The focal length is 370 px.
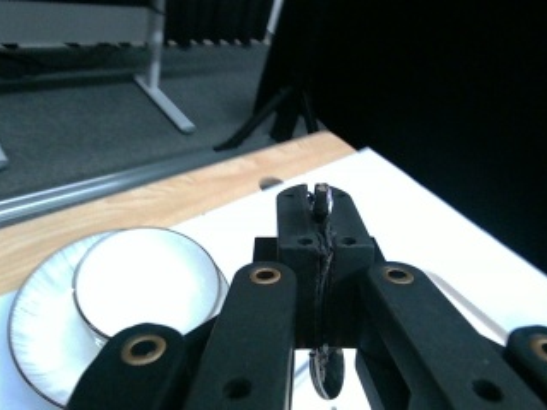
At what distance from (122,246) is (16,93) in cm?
164.5

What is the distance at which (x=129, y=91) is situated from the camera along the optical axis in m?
1.813

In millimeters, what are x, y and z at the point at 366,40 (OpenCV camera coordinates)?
(334, -592, 1325)

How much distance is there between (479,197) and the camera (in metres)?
1.074

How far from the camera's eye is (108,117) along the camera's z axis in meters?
1.615

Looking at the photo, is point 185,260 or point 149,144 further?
point 149,144

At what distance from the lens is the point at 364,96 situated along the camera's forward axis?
54.22 inches

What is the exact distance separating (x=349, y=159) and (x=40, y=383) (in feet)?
1.836

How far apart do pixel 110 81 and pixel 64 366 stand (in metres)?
1.827

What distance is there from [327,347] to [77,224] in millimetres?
420

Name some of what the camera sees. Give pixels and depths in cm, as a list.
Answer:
- bowl [146,279]: 33.0 cm

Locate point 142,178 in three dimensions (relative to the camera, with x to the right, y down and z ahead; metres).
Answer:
(-0.485, -0.098, 1.379)

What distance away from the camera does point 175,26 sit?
2218 mm

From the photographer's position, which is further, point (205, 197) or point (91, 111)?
point (91, 111)

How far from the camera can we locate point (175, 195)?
0.510 metres

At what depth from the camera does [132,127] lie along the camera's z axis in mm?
1607

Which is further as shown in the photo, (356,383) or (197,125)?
(197,125)

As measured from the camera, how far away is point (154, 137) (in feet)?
5.249
